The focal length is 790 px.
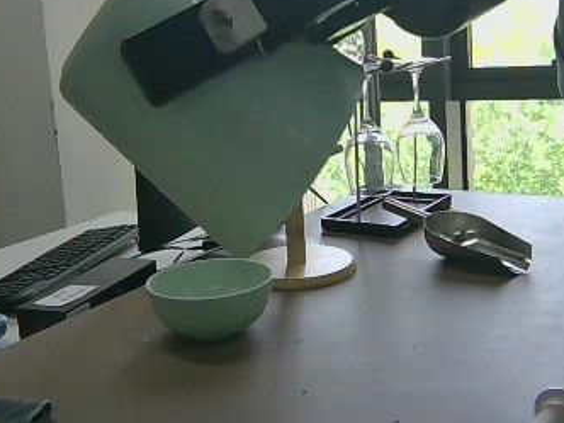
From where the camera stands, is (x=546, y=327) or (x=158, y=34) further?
(x=546, y=327)

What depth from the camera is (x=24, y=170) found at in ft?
8.407

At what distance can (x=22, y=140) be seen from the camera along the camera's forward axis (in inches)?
99.85

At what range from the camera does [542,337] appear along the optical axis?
2.510 ft

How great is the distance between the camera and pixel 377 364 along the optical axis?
2.428 feet

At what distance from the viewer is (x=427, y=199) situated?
1.314 m

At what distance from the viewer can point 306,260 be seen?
102.8 cm

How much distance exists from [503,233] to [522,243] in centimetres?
3.4

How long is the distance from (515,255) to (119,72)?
79.9cm

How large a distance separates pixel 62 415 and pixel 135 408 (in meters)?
0.061

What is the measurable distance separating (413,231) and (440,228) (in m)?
0.144

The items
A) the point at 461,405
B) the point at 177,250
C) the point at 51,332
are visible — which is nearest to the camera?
the point at 461,405

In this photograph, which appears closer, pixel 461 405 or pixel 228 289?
pixel 461 405

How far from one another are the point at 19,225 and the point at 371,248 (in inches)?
71.26

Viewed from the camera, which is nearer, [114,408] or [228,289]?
[114,408]

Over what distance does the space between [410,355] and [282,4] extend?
1.802ft

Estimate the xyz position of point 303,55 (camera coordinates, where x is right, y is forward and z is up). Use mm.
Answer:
(7, 262, 52)

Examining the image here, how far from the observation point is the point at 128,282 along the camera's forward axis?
1185 millimetres

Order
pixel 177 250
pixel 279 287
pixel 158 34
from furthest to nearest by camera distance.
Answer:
pixel 177 250, pixel 279 287, pixel 158 34

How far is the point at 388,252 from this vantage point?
42.70 inches

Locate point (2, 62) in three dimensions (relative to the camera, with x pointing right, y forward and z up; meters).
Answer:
(-0.883, 2.500, 0.474)

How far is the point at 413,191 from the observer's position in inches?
52.09

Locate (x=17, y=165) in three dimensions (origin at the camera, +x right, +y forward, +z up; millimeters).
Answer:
(-851, 2571, 149)
